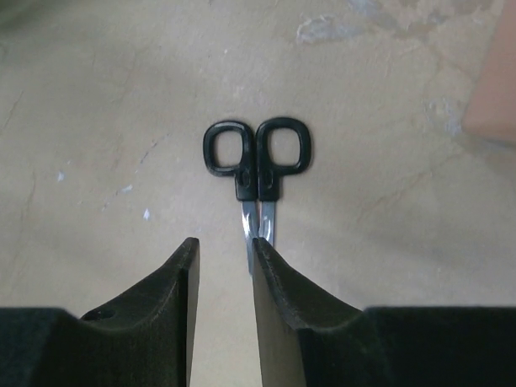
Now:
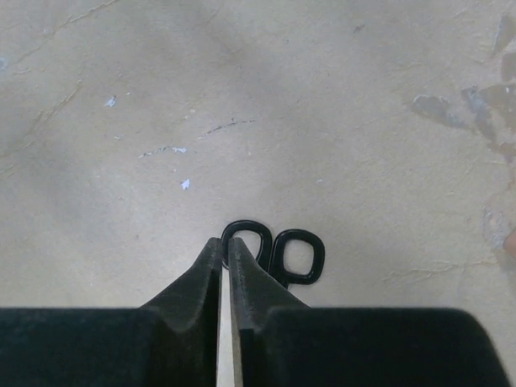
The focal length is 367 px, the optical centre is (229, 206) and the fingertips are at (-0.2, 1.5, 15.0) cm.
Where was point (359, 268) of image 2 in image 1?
[327, 218]
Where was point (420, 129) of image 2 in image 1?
[317, 58]
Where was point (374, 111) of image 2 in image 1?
[265, 66]
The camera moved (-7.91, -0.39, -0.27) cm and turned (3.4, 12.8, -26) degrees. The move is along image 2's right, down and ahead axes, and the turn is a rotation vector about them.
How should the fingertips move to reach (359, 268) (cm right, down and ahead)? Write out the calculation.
Same point in image 1: (327, 218)
Lens distortion: small
Without the rotation = (327, 218) rotated by (-3.4, -12.8, 26) degrees = (226, 261)
Shift in x = 226 - 359 = -133 px
Pixels from centre = 226 - 229 = -3 px
Depth = (focal length * move right - pixels from centre * move ahead) / shift = (367 * (-7.91) - (-3) * (-0.27)) / (-133) = (-2902.97 - 0.81) / (-133) = -2903.78 / (-133) = 21.8 cm
Right of the camera = (x - centre x) * depth / focal length = (359 - 229) * 21.8 / 367 = 7.7 cm
Down from the camera = (y - centre y) * depth / focal length = (268 - 206) * 21.8 / 367 = 3.7 cm
Offset = (right, down, depth) - fingertips = (7.7, 3.7, 21.8) - (-0.2, 1.5, 15.0) = (7.9, 2.2, 6.8) cm
Would closing now pinch that exact spot? no
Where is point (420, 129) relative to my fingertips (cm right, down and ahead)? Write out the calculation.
Same point in image 1: (317, 58)
Lens distortion: small
Without the rotation = (317, 58) rotated by (-3.4, -12.8, 26) degrees = (283, 120)
Shift in x = 283 - 420 = -137 px
Pixels from centre = 283 - 229 = 54 px
Depth = (focal length * move right - pixels from centre * move ahead) / shift = (367 * (-7.91) - 54 * (-0.27)) / (-137) = (-2902.97 - (-14.58)) / (-137) = -2888.39 / (-137) = 21.1 cm
Right of the camera = (x - centre x) * depth / focal length = (420 - 229) * 21.1 / 367 = 11.0 cm
Down from the camera = (y - centre y) * depth / focal length = (129 - 206) * 21.1 / 367 = -4.4 cm
Offset = (right, down, depth) - fingertips = (11.0, -4.4, 21.1) - (-0.2, 1.5, 15.0) = (11.2, -5.9, 6.1) cm
Would closing now pinch that exact spot? no
